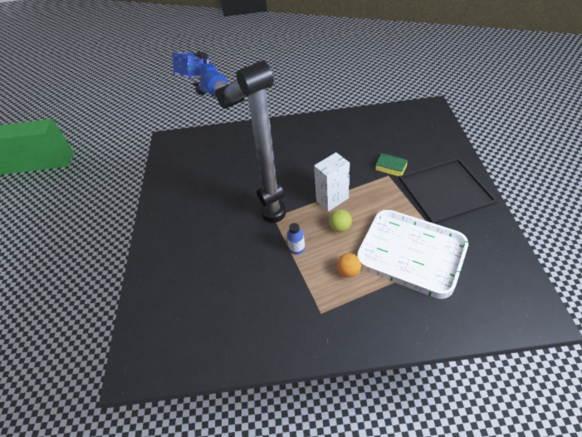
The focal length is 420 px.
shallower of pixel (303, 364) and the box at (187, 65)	Pixel (303, 364)
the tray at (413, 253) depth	1.23 m
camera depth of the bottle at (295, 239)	1.21 m
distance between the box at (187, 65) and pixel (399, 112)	0.85 m
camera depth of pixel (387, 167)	1.43 m
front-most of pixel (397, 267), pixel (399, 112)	Pixel (397, 267)
